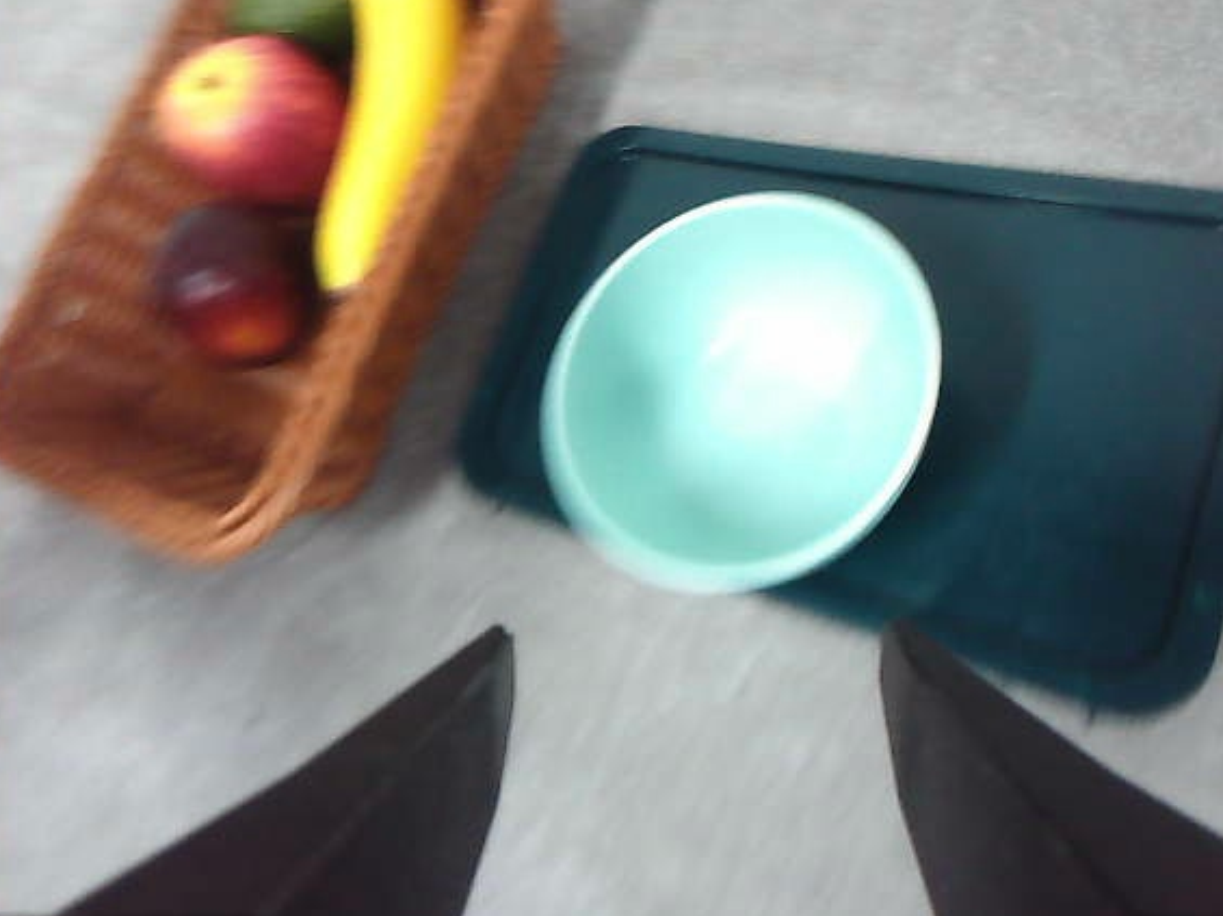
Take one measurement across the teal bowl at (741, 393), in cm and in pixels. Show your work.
Physical size ≈ 12.4 cm
Edge pixels: (740, 195), (740, 592)
Apparent size = 592 - 195 = 397 px
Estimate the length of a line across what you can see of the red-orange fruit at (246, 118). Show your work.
Physical size ≈ 6.6 cm
Edge pixels: (223, 191), (274, 37)
Apparent size = √((274 - 223)² + (191 - 37)²) = 162 px
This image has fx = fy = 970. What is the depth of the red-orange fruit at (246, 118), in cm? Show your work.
Distance from the camera = focal length · physical size / apparent size = 970 · 6.6 / 162 = 39.5 cm
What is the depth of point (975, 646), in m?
0.290
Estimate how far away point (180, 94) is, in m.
0.391
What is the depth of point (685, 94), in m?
0.400
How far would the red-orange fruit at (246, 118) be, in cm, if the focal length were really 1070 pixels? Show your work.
Distance from the camera = focal length · physical size / apparent size = 1070 · 6.6 / 162 = 43.6 cm
